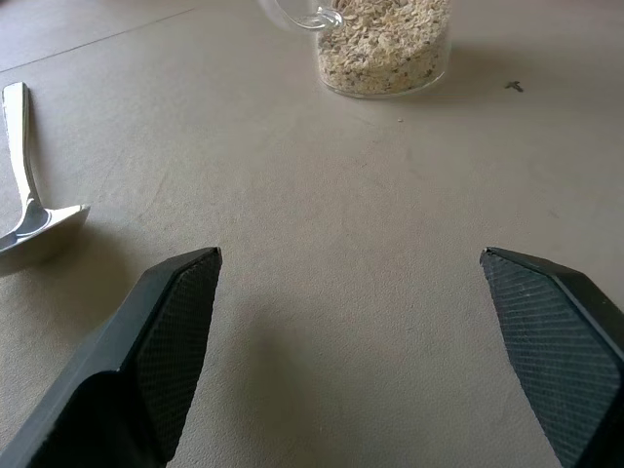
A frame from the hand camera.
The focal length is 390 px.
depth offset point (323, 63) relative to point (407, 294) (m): 0.07
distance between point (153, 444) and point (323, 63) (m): 0.16
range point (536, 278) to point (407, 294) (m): 0.04
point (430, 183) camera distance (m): 0.13
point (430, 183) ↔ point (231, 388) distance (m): 0.09
